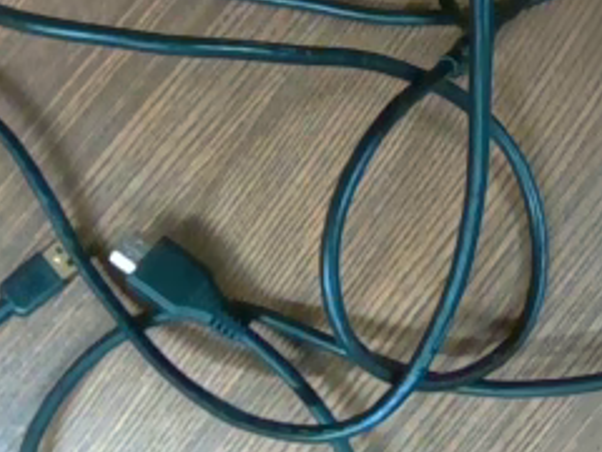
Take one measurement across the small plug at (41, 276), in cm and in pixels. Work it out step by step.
True size ≈ 2.7 cm
Edge pixels: (10, 308), (66, 252)
Apparent size = √((66 − 10)² + (308 − 252)²) = 79 px
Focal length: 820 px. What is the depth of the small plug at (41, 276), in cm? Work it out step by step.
Depth = focal length × true size / apparent size = 820 × 2.7 / 79 = 28.0 cm
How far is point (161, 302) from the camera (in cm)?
27.3
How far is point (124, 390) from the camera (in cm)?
28.8
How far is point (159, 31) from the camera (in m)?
0.30
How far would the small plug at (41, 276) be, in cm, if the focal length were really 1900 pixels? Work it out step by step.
Depth = focal length × true size / apparent size = 1900 × 2.7 / 79 = 64.9 cm
